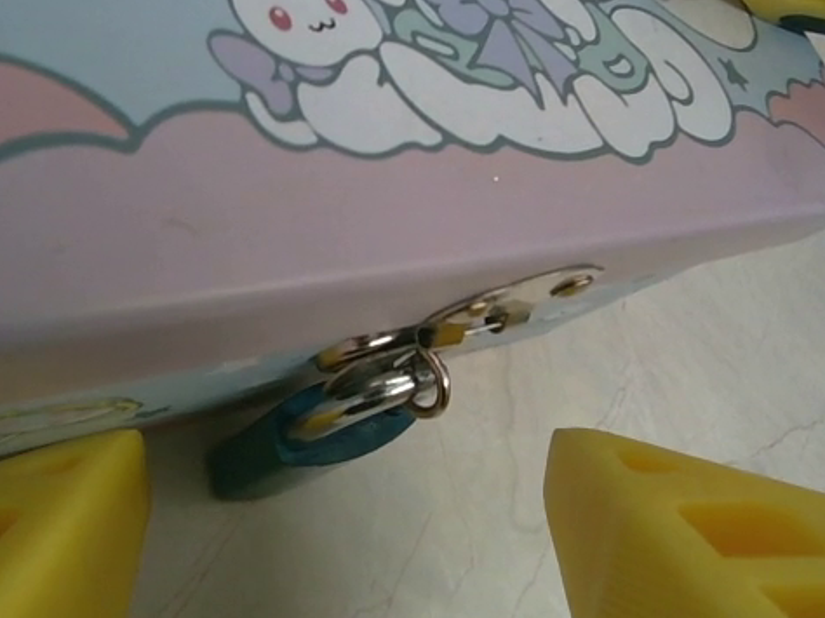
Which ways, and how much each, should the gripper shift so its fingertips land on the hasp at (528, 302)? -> 0.9 in right, 0.9 in up and 0.2 in forward
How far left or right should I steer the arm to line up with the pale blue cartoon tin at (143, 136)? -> 0.6 in left
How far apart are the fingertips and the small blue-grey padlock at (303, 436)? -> About 0.3 in
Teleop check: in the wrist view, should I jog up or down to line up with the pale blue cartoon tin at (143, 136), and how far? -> 2.1 in up
